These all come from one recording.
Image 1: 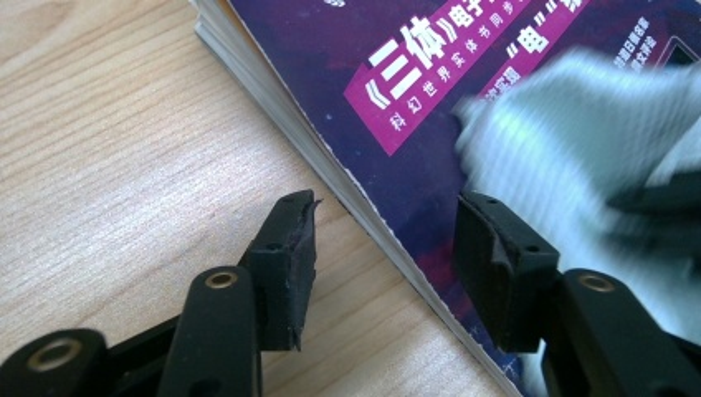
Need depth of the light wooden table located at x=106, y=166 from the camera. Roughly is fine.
approx. 110mm
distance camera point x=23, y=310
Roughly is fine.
approx. 96mm
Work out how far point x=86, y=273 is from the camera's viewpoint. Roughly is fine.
approx. 101mm
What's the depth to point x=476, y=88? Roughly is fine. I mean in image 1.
approx. 132mm
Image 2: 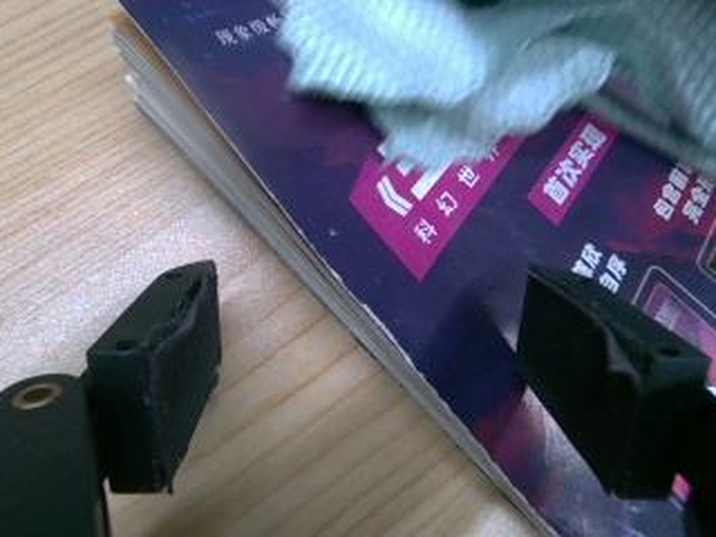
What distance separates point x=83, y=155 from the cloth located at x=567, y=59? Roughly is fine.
approx. 112mm
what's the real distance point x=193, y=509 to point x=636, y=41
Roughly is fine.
approx. 134mm
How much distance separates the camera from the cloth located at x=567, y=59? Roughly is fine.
approx. 109mm
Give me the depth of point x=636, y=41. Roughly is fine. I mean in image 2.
approx. 108mm
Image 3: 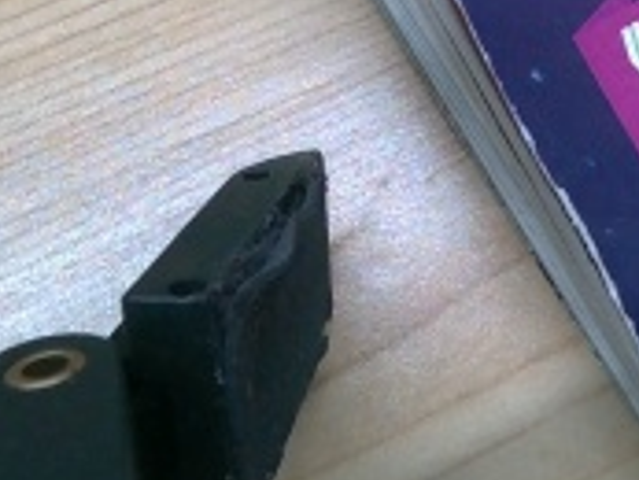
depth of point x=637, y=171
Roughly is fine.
approx. 89mm
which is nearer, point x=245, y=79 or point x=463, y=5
point x=463, y=5
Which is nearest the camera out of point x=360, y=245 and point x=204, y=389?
point x=204, y=389
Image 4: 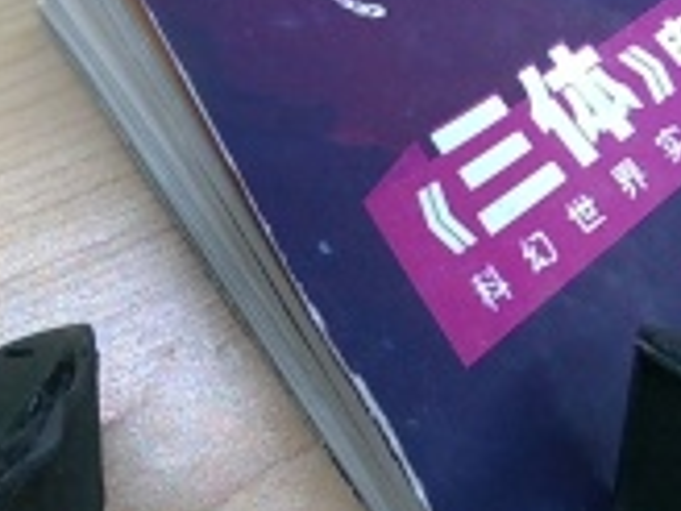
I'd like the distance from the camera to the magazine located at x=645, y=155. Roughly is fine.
approx. 114mm
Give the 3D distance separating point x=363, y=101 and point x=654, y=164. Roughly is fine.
approx. 38mm
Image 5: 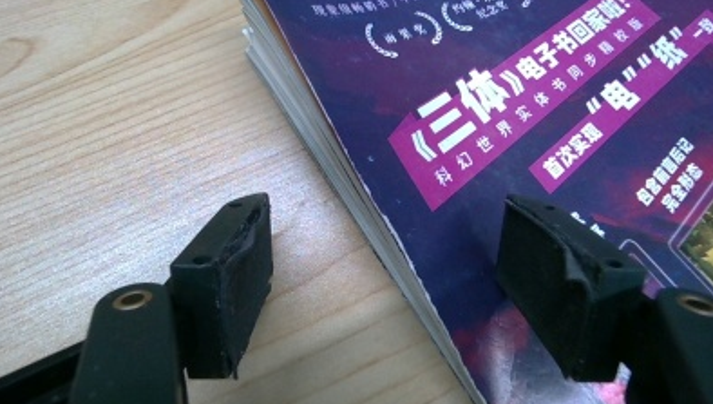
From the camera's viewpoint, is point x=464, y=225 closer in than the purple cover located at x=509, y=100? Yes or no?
yes
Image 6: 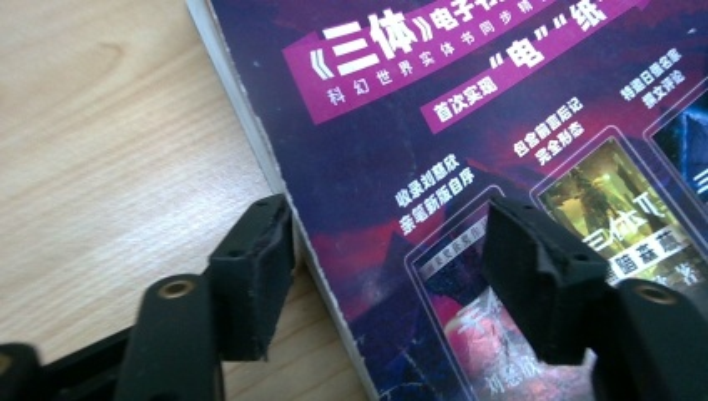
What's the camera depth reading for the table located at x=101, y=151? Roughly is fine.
approx. 118mm
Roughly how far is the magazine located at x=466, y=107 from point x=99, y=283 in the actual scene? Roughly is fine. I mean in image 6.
approx. 122mm
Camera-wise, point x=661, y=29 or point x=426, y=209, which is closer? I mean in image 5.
point x=426, y=209
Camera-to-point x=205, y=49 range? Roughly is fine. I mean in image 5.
approx. 130mm
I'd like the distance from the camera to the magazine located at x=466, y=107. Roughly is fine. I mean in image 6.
approx. 109mm
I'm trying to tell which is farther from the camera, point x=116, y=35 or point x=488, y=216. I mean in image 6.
point x=116, y=35
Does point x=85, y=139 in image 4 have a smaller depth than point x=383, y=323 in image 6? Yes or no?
no
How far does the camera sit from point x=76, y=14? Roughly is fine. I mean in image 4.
approx. 124mm
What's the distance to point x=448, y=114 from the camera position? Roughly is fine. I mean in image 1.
approx. 128mm
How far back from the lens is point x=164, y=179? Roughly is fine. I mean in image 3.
approx. 116mm
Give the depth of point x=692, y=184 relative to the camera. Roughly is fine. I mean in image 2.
approx. 128mm
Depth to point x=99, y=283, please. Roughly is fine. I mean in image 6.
approx. 107mm
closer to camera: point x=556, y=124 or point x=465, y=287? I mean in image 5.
point x=465, y=287
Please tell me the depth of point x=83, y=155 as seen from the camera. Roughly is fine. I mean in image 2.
approx. 110mm
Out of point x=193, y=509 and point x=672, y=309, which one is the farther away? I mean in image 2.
point x=672, y=309
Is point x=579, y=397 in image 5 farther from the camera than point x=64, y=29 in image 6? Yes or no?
no
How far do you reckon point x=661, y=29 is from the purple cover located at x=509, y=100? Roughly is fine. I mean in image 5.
approx. 75mm
